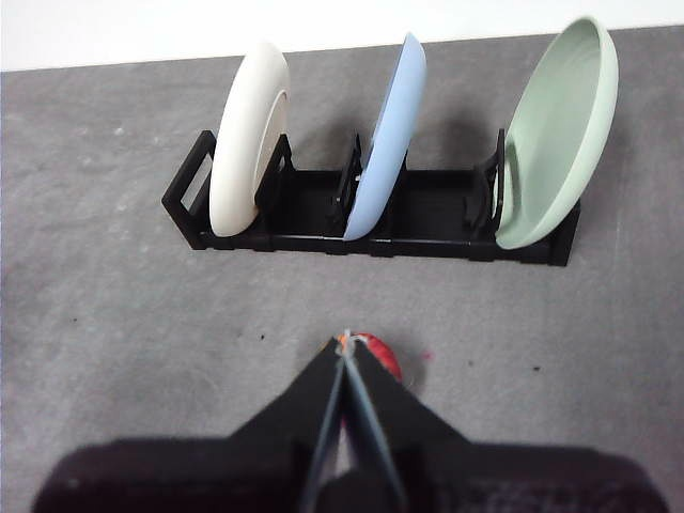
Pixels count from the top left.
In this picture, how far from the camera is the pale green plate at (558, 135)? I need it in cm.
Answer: 43.3 cm.
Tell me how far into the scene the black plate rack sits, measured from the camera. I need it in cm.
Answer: 55.5 cm.
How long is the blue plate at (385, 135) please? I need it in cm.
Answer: 17.0 cm.
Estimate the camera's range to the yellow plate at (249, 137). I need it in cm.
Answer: 41.0 cm.
